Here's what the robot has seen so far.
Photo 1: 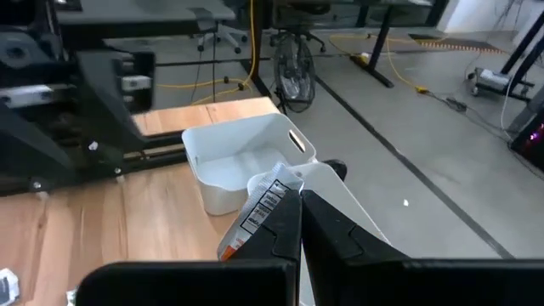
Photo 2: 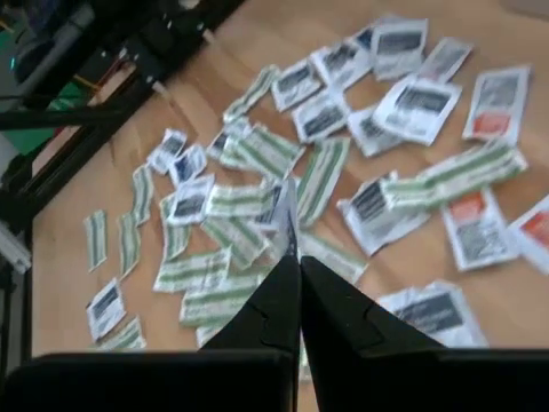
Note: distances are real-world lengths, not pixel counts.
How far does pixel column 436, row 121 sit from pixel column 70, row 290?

44 cm

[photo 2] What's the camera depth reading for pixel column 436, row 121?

28 cm

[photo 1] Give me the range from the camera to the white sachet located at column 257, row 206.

11 cm

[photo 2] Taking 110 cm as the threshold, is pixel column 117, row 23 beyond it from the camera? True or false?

false

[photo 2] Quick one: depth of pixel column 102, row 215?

48 cm

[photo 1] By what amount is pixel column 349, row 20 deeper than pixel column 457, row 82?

91 cm

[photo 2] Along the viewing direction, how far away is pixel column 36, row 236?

57 cm

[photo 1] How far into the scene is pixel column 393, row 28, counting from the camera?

446 cm

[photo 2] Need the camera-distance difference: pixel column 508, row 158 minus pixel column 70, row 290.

-21 cm

